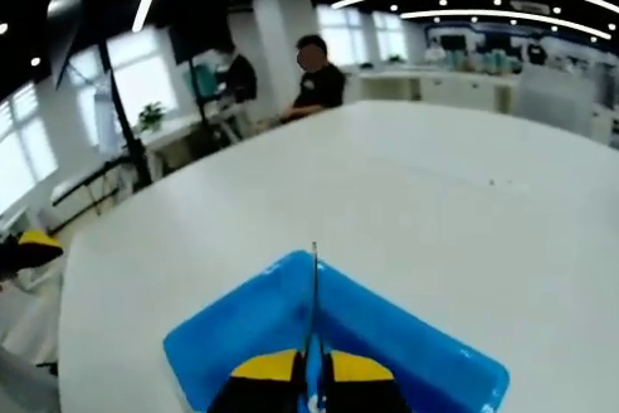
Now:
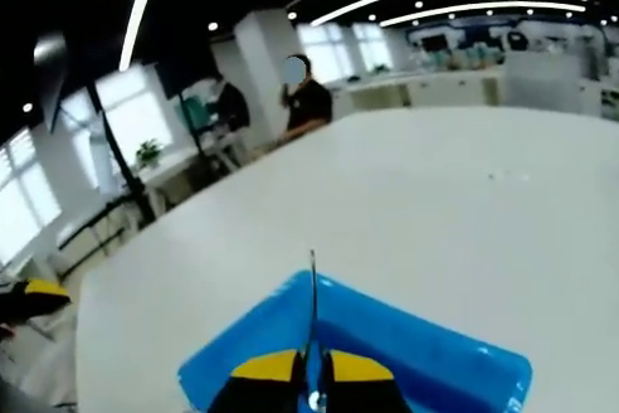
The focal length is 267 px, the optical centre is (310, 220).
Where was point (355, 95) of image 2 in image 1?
[366, 81]
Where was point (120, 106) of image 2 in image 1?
[128, 66]
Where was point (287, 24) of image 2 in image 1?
[307, 3]
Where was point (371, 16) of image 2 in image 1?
[393, 7]
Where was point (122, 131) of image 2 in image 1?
[128, 92]
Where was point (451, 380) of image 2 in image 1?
[430, 379]
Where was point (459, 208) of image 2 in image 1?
[457, 210]
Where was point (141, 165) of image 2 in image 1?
[143, 127]
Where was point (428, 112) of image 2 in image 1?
[438, 110]
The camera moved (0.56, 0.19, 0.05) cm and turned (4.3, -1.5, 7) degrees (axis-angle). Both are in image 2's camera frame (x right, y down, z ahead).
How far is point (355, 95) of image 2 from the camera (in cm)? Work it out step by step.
Same point in image 1: (366, 81)
Lens distortion: too large to triangulate
Depth ≈ 298.2 cm
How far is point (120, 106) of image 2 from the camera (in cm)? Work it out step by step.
Same point in image 1: (128, 66)
Lens distortion: too large to triangulate
Depth ≈ 279.3 cm
